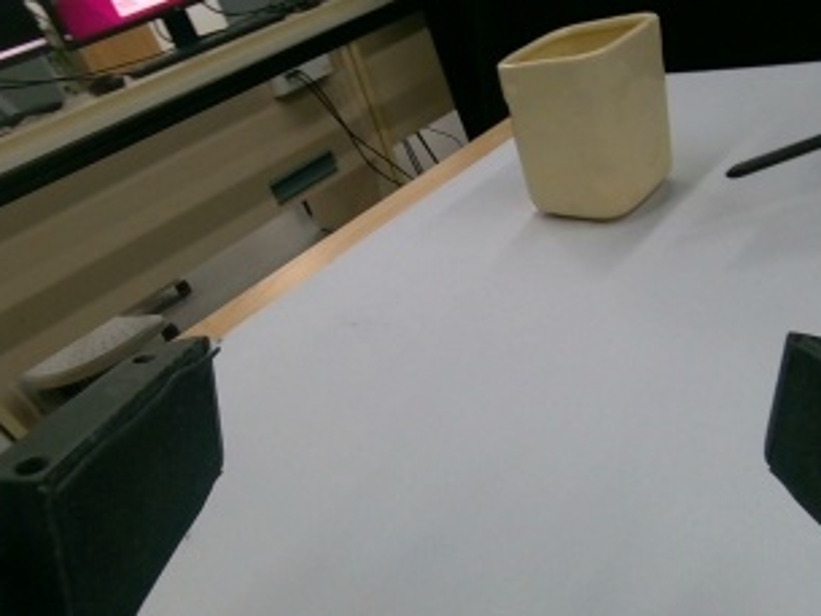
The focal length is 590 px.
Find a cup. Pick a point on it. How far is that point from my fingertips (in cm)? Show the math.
Where the fingertips would meet: at (479, 362), depth ≈ 11.4 cm
Cup: at (585, 76), depth ≈ 33.3 cm
Ahead = object depth - fingertip depth = 33.3 - 11.4 = 21.9 cm
Right of the fingertips ≈ 8.0 cm
Down from the fingertips ≈ -14.9 cm
Total distance = sqrt(ahead^2 + right^2 + down^2) = sqrt(21.9^2 + 8.0^2 + (-14.9)^2) = 27.7 cm
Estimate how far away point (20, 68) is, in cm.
160.3
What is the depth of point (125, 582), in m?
0.069
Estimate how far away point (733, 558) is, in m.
0.190
